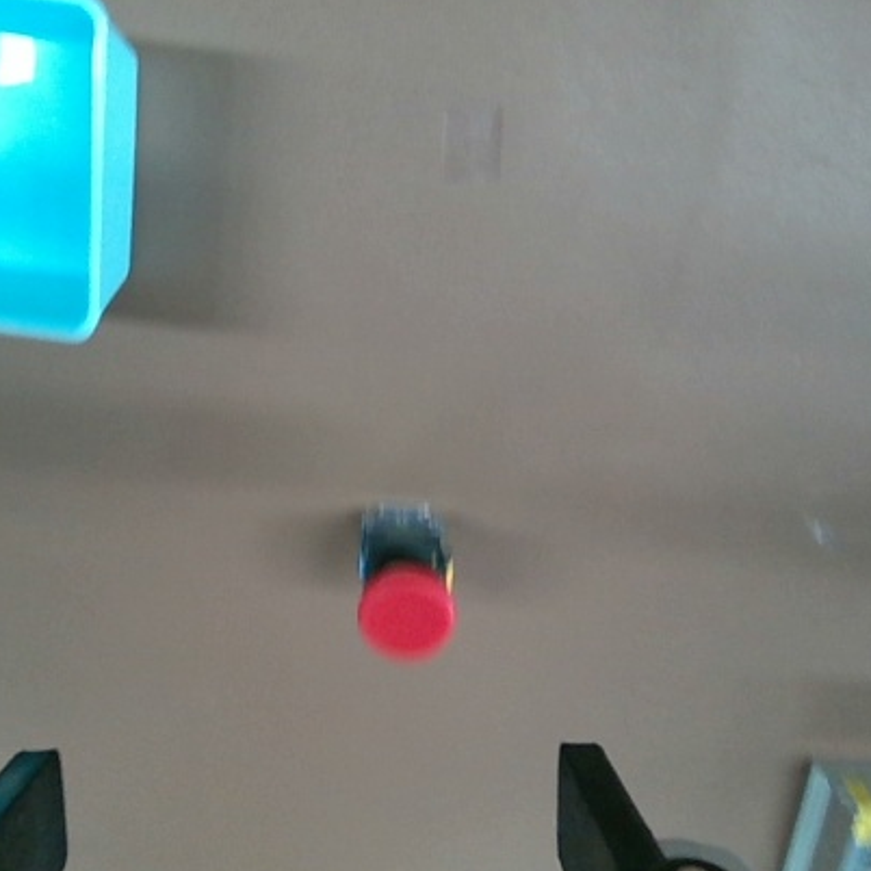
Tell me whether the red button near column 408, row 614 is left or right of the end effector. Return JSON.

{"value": "right"}

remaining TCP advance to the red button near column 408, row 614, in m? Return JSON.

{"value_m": 0.174}

